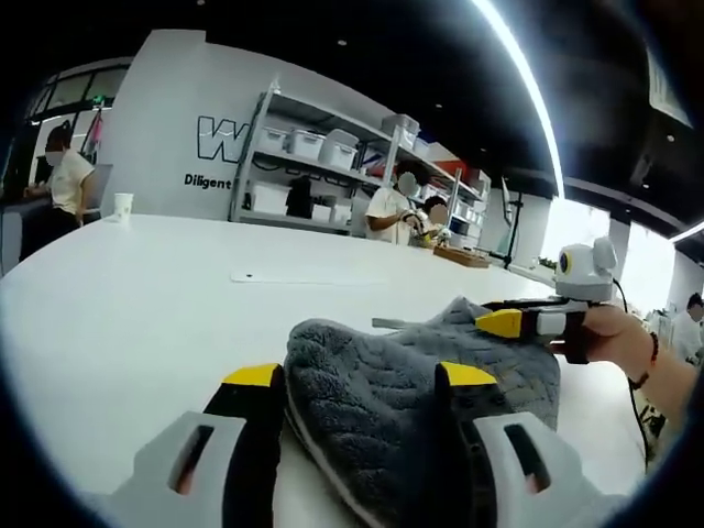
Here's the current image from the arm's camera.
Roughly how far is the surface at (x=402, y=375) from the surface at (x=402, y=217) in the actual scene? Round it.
Approximately 143 centimetres.
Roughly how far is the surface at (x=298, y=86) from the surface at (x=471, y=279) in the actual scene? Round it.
Approximately 278 centimetres.
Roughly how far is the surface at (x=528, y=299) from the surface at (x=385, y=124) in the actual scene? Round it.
Approximately 304 centimetres.
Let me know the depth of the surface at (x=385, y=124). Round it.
It's 264 centimetres away.
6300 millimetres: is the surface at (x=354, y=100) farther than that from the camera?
No.
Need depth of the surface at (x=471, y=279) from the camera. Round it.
The depth is 75 centimetres.
